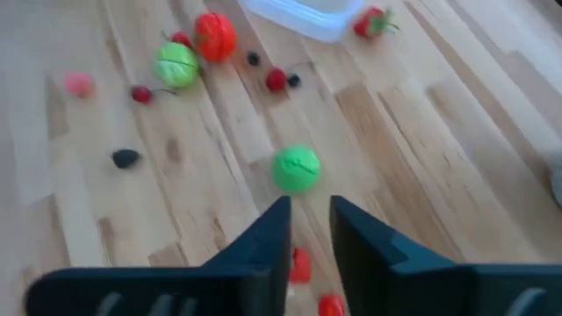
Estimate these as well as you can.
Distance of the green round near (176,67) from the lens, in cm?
32.5 cm or so.
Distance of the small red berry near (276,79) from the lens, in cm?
32.8 cm or so.
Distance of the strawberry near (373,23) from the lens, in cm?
32.4 cm or so.
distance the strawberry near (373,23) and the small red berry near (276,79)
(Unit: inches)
Roughly 5.1 in in a straight line.
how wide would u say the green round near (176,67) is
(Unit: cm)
Looks like 5.1 cm.
